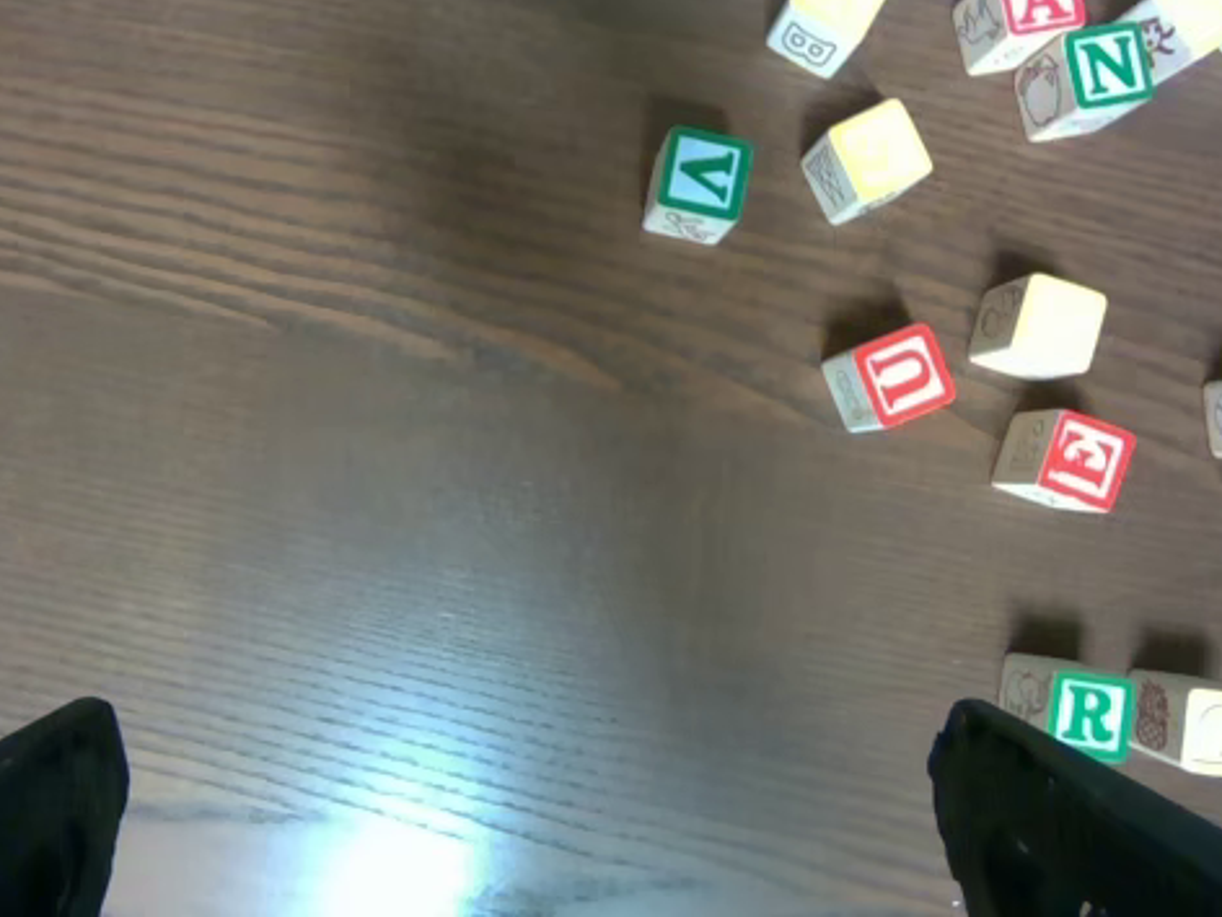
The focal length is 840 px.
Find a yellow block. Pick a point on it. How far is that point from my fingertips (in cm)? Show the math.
Where the fingertips would meet: pixel (513, 751), depth ≈ 9.5 cm
Yellow block: pixel (873, 138), depth ≈ 29.9 cm
Forward = object depth − fingertip depth = 29.9 − 9.5 = 20.4 cm
Right of the fingertips ≈ 12.7 cm
Down from the fingertips ≈ -14.6 cm
Distance = √(forward² + right² + down²) = √(20.4² + 12.7² + (-14.6)²) = 28.1 cm
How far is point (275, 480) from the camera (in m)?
0.321
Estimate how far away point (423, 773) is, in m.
0.319
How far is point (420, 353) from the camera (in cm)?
32.4
